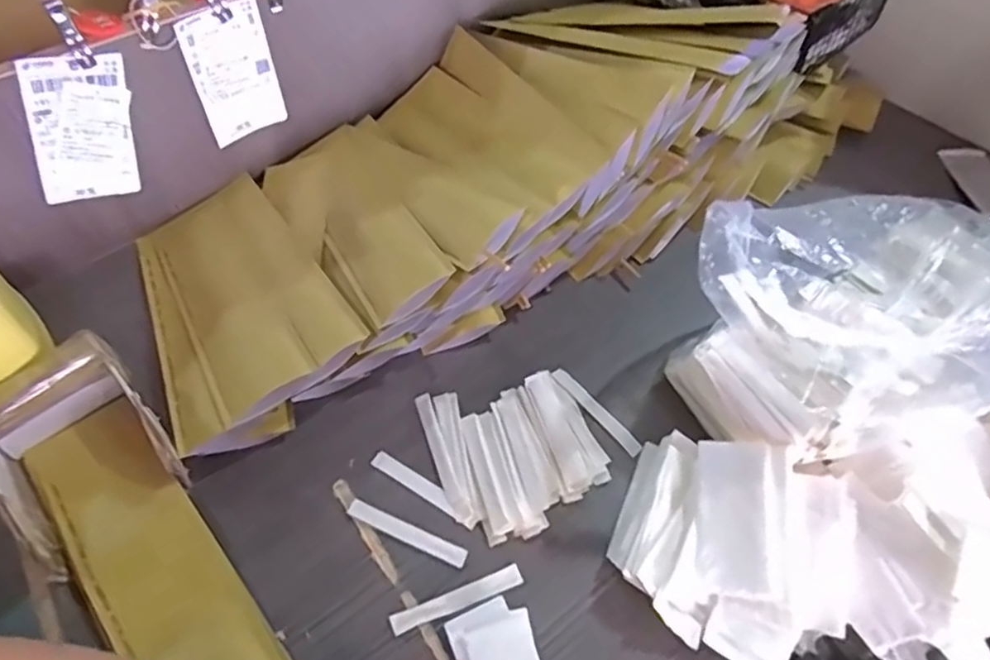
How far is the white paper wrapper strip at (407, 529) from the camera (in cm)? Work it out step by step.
Edges: (349, 506), (465, 560)
True span: about 9.3 cm
Apparent span = sqrt((465 - 349)^2 + (560 - 506)^2) = 128 px
Focal length: about 650 px
Distance from the camera = focal length * true span / apparent span = 650 * 9.3 / 128 = 47.2 cm
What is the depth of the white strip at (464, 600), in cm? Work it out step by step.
Edges: (391, 627), (520, 572)
True span: about 9.5 cm
Apparent span = sqrt((520 - 391)^2 + (627 - 572)^2) = 140 px
Distance from the camera = focal length * true span / apparent span = 650 * 9.5 / 140 = 44.1 cm
